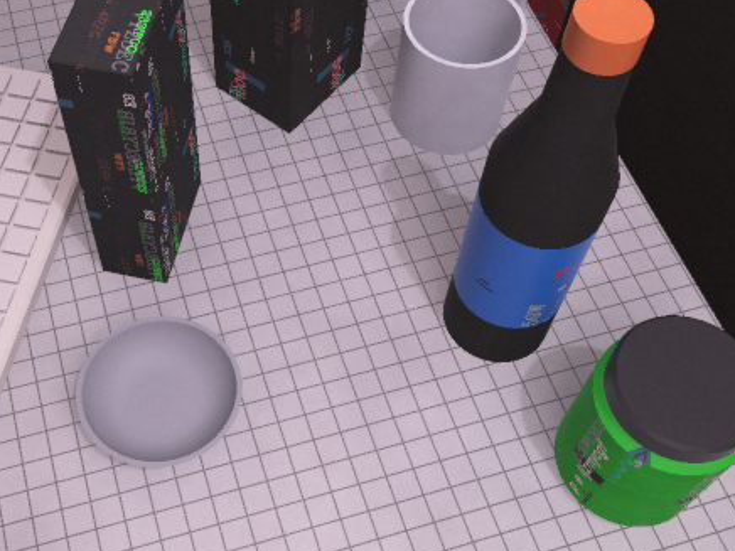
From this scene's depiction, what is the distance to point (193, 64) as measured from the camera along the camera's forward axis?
2.202 feet

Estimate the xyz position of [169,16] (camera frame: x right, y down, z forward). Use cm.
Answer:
(-9.4, -12.3, 47.3)

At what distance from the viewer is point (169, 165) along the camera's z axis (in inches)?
20.87

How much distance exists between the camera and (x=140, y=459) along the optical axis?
0.506 m

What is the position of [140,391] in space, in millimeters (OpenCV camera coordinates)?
(-123, 63, 538)

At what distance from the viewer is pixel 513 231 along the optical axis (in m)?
0.470

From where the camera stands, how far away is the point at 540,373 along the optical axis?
570 millimetres

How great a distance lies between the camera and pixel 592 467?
0.496 metres

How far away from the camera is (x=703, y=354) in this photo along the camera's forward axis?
47.0 cm

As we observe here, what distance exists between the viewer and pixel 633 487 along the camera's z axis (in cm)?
48.3

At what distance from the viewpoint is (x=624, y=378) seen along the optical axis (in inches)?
18.11
